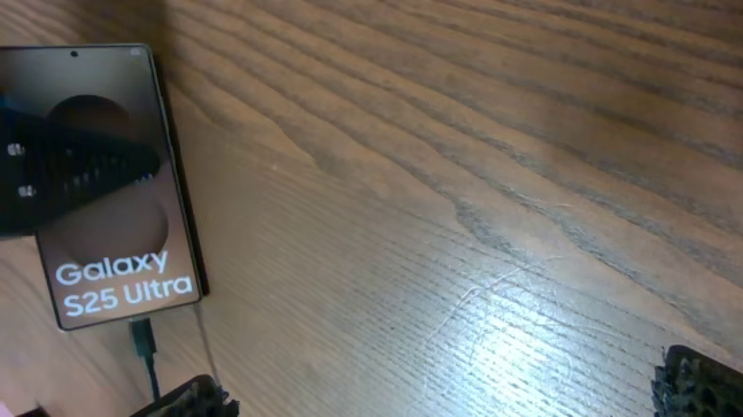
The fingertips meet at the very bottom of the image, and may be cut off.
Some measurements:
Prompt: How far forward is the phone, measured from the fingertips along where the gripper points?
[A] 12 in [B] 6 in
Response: B

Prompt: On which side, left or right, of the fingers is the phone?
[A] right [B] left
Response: B

